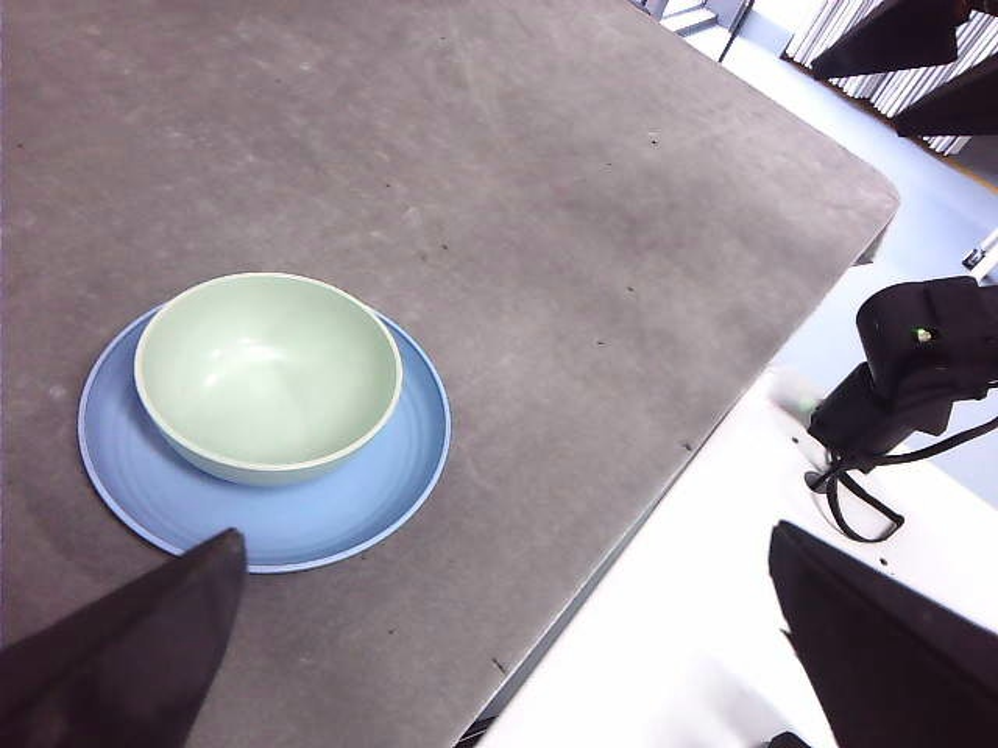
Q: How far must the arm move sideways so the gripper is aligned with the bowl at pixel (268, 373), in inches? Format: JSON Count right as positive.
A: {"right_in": -6.0}
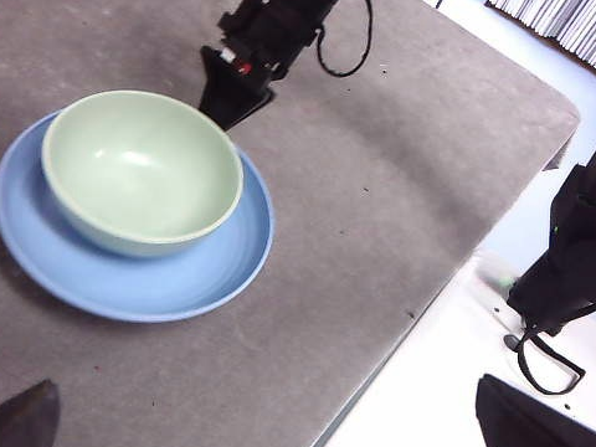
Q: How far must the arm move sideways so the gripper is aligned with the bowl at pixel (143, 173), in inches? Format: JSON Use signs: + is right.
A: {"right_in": -4.2}
